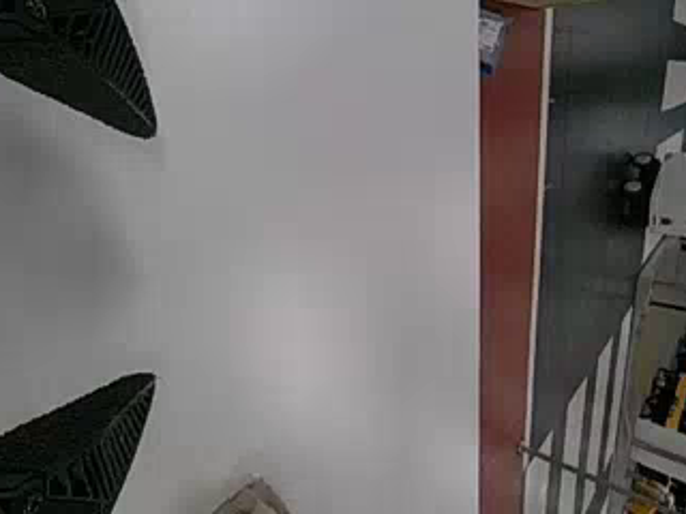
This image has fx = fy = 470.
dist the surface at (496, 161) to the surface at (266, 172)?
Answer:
About 222.3 centimetres.
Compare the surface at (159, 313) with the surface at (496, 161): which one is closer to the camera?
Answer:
Looks like the surface at (159, 313).
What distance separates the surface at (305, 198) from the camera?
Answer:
That's 28.1 centimetres.
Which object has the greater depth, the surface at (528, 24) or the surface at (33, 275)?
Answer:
The surface at (528, 24) is further away.
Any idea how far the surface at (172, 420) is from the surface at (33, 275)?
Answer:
Roughly 10.1 centimetres in a straight line.
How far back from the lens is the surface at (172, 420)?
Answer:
It's 23.6 centimetres away.
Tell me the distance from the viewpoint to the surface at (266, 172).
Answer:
Maybe 25.6 centimetres.
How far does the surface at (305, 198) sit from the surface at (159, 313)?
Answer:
Approximately 10.8 centimetres.
